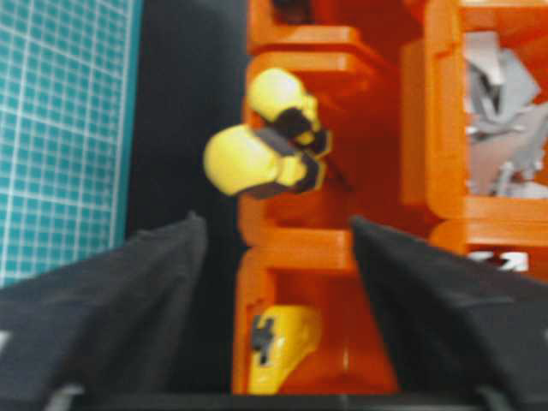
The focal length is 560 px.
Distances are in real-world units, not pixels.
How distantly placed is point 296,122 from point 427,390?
0.557 feet

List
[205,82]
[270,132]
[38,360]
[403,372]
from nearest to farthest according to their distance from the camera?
[38,360] → [403,372] → [270,132] → [205,82]

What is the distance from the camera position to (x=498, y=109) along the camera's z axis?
26.1cm

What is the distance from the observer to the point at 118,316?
9.3cm

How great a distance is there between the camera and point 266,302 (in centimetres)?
27.2

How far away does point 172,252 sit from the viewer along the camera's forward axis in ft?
0.405

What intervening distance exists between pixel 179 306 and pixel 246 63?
405mm

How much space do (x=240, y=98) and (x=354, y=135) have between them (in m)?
0.146

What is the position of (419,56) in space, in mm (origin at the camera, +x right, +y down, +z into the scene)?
(70, -74, 262)

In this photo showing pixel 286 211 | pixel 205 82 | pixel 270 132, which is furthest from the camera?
pixel 205 82

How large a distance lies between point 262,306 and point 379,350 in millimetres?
149

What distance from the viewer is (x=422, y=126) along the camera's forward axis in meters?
0.254

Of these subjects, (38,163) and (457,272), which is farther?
(38,163)

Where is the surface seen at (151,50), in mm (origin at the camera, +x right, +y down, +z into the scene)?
(-91, -123, 422)

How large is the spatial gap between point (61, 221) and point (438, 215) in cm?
24.4

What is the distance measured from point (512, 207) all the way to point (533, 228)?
0.038 feet

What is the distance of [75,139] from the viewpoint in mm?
370

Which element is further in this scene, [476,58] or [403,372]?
[476,58]

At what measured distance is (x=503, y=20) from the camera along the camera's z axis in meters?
0.249

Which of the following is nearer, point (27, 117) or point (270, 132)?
point (270, 132)

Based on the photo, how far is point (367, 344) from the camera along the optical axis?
0.391 metres

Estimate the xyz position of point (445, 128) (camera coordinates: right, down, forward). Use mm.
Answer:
(74, -36, 236)

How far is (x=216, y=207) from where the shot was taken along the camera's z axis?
1.555 feet
